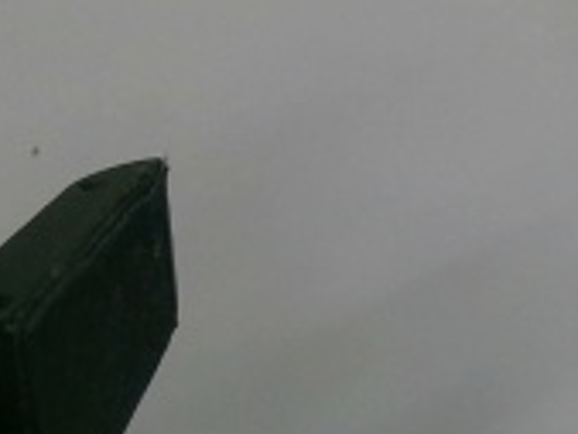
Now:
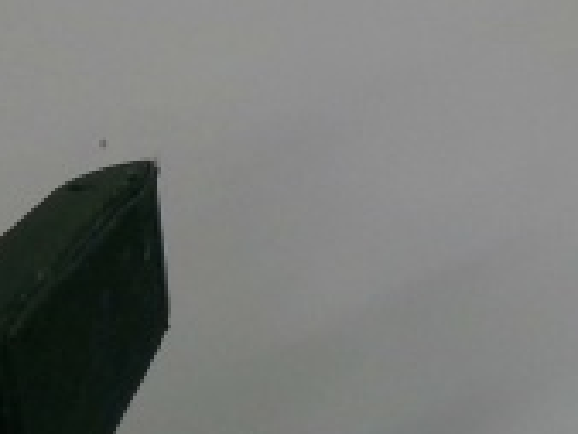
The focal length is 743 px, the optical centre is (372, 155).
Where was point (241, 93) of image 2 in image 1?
[183, 97]
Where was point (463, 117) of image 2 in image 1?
[411, 115]
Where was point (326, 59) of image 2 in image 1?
[272, 59]
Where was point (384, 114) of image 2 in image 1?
[330, 114]
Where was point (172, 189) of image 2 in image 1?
hidden
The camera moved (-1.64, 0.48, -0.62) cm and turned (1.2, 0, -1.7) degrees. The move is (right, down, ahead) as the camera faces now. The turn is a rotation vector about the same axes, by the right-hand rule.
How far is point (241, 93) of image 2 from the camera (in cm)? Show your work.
In image 1: (183, 97)
Lens distortion: small
With the camera's turn undone = (183, 97) rotated by (-1.2, 0, 1.7) degrees = (185, 107)
Parallax in x = 185 - 241 = -56 px
Pixels from centre = 185 - 372 = -187 px
Depth = (focal length × move right - pixels from centre × move ahead) / parallax = (743 × (-1.64) - (-187) × (-0.62)) / (-56) = (-1218.52 - 115.94) / (-56) = -1334.46 / (-56) = 23.8 cm
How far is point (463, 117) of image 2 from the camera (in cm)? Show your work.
In image 1: (411, 115)
Lens distortion: small
With the camera's turn undone = (411, 115) rotated by (-1.2, 0, 1.7) degrees = (412, 132)
Parallax in x = 412 - 463 = -51 px
Pixels from centre = 412 - 372 = 40 px
Depth = (focal length × move right - pixels from centre × move ahead) / parallax = (743 × (-1.64) - 40 × (-0.62)) / (-51) = (-1218.52 - (-24.8)) / (-51) = -1193.72 / (-51) = 23.4 cm
